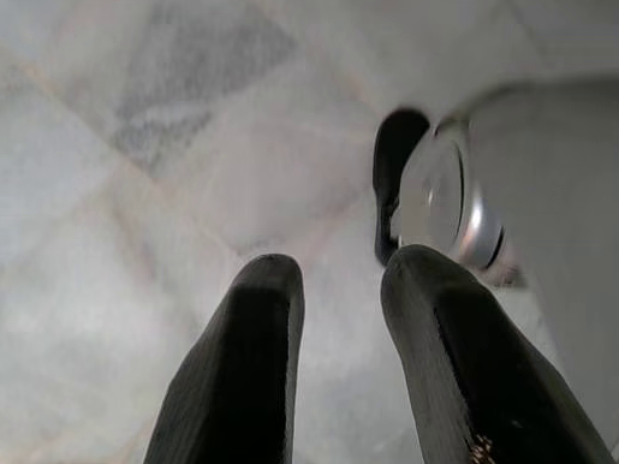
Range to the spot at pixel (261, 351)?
64 millimetres.
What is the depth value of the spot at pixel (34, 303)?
660 millimetres.
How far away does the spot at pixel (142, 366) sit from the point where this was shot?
662 millimetres.
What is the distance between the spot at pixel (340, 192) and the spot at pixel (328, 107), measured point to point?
105 millimetres.
